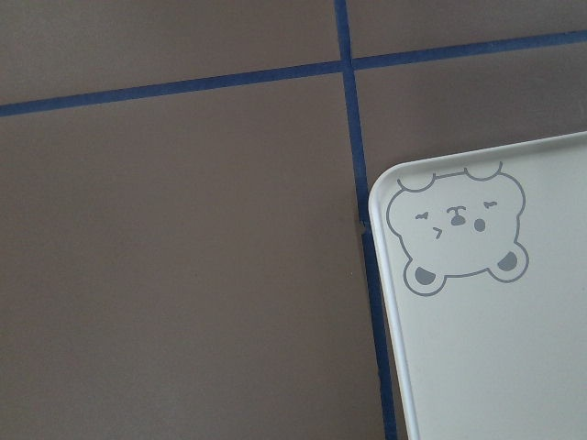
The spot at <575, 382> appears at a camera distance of 347mm.
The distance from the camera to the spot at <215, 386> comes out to 360mm.
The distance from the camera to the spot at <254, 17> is 358mm.
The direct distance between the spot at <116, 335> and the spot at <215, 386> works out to 94mm.
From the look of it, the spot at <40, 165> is 364mm from the camera.
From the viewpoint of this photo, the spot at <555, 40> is 350mm away.
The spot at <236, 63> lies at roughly 358mm from the camera.
